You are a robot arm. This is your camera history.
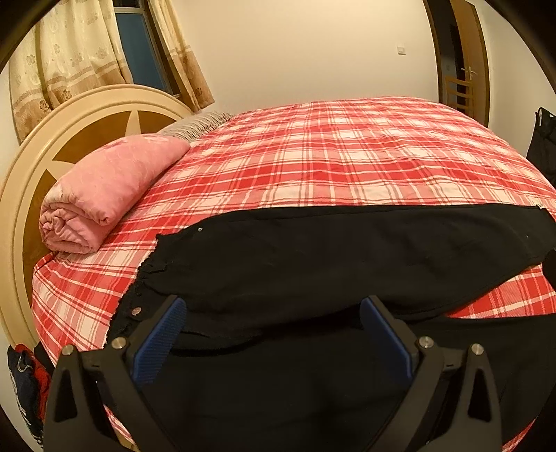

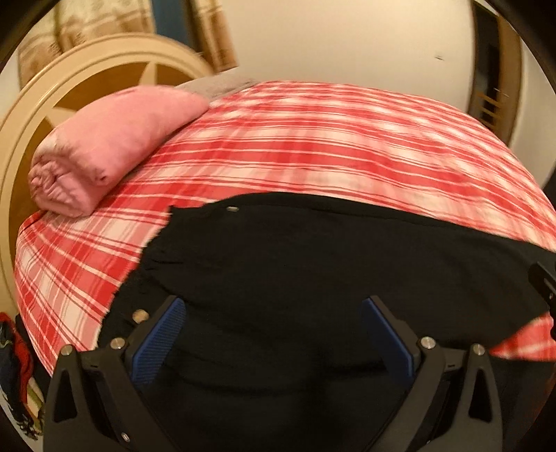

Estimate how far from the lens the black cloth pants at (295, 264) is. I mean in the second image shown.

~0.202m

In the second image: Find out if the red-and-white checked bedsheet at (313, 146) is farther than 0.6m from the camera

no

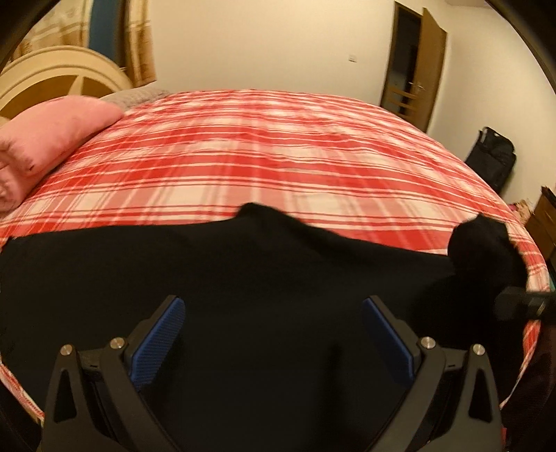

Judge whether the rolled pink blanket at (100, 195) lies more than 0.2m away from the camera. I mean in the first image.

yes

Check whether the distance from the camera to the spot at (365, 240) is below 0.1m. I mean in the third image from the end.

no

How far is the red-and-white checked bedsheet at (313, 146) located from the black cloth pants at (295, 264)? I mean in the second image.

~0.277m

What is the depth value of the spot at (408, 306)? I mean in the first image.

~0.180m

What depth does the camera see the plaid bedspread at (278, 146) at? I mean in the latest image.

~0.374m

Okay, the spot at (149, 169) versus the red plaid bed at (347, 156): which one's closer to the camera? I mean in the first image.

the red plaid bed at (347, 156)

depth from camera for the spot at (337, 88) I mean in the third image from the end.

~1.512m

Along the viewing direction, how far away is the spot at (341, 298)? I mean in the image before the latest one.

~0.178m

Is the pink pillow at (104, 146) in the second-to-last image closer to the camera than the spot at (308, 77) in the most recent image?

yes

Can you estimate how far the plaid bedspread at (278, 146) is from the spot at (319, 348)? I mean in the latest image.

~0.352m

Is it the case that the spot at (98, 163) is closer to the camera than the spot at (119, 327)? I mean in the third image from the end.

no

